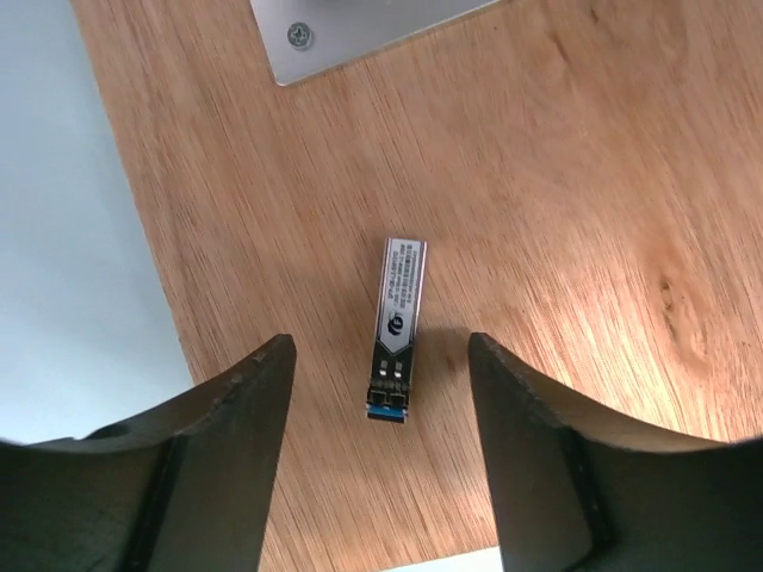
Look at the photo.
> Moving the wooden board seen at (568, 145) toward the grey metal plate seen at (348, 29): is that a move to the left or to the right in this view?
Left.
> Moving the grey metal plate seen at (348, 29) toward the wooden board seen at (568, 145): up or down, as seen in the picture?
Down.
